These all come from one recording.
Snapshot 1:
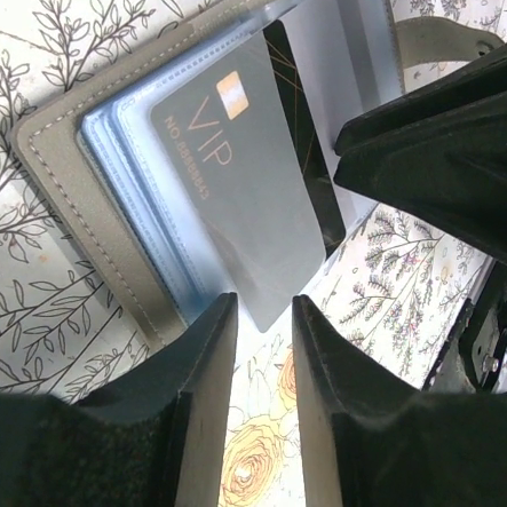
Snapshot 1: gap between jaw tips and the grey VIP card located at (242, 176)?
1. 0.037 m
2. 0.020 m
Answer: 1
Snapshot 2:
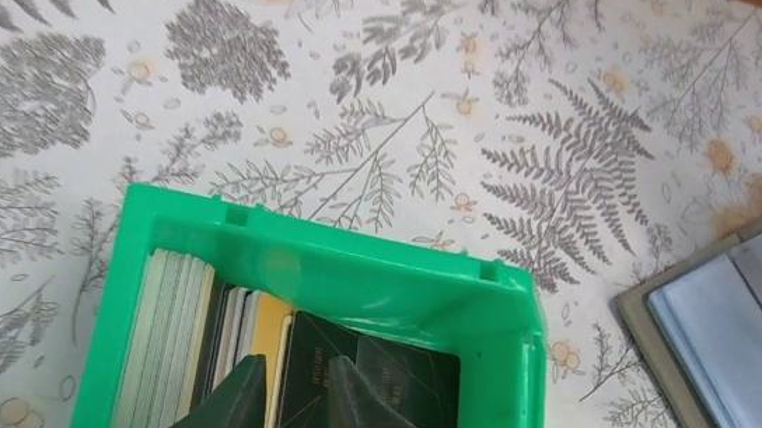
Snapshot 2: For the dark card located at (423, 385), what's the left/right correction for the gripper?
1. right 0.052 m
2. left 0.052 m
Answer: 1
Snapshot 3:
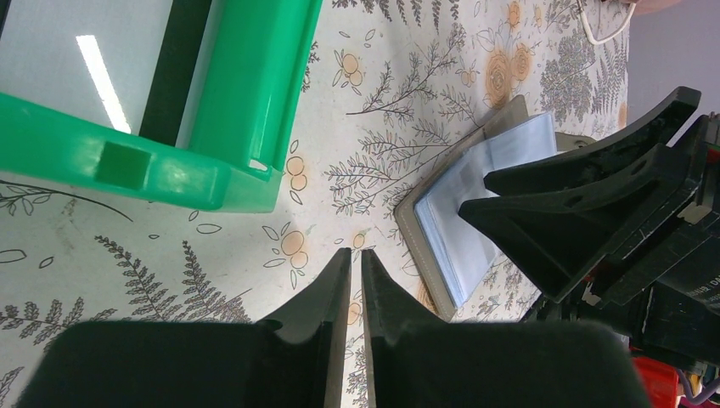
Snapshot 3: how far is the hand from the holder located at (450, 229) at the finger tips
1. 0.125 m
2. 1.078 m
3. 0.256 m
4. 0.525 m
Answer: 1
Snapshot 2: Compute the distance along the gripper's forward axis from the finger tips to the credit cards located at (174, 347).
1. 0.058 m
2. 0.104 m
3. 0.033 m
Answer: 3
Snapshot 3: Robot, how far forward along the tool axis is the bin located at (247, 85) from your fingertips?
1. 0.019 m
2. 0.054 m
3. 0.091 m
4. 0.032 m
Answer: 1
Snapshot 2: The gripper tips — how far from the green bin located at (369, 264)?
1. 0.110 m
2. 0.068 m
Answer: 2
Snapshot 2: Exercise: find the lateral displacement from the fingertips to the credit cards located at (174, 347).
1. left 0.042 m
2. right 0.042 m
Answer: 1
